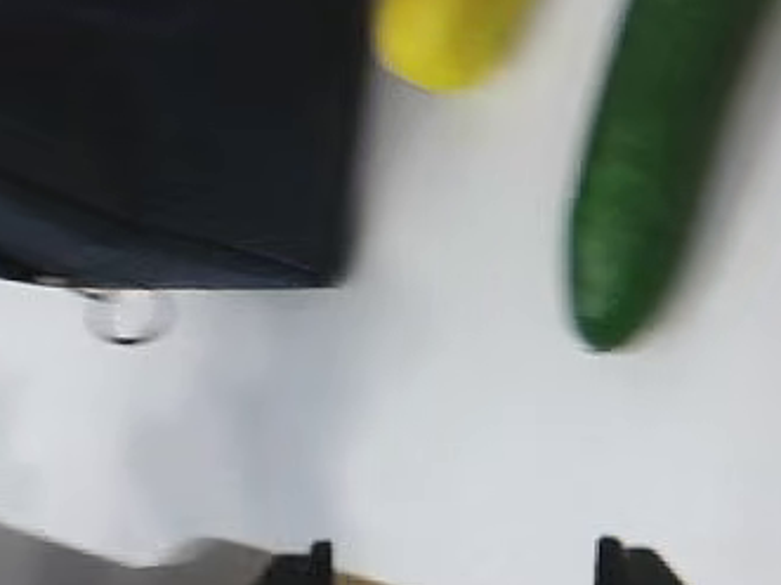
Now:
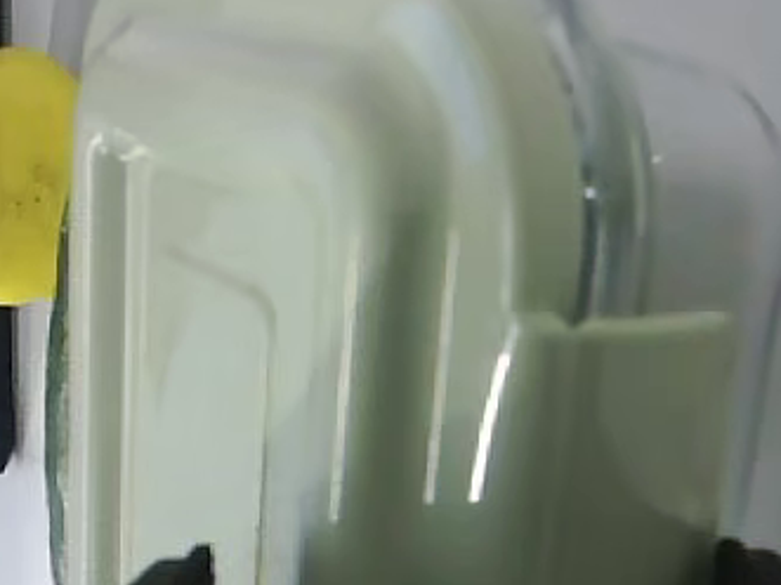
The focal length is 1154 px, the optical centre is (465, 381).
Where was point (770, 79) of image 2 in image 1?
out of view
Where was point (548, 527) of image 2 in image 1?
out of view
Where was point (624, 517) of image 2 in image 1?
out of view
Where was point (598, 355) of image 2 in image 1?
out of view
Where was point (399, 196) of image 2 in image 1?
out of view
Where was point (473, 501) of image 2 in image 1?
out of view
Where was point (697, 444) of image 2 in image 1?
out of view
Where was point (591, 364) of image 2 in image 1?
out of view
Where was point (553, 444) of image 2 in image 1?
out of view
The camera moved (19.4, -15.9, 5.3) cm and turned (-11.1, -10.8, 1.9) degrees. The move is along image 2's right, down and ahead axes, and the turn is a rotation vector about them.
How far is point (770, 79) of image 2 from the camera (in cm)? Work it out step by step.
Same point in image 1: out of view, so can't triangulate
Depth ≈ 13.7 cm
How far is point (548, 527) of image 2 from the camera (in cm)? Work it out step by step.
Same point in image 1: out of view, so can't triangulate
Depth ≈ 10.0 cm
